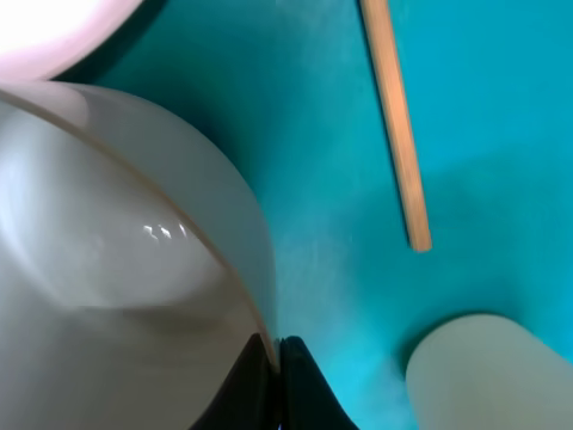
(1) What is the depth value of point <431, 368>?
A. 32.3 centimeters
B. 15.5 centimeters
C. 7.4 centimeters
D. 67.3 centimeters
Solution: B.
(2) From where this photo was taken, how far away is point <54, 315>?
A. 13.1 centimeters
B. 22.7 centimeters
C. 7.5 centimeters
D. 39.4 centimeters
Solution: A.
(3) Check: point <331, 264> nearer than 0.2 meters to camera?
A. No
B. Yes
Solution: B.
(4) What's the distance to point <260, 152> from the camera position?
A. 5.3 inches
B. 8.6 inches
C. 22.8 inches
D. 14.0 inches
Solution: A.
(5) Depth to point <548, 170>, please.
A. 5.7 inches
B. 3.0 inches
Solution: A.
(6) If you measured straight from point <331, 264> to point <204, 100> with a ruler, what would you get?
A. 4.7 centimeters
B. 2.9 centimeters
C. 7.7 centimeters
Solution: C.
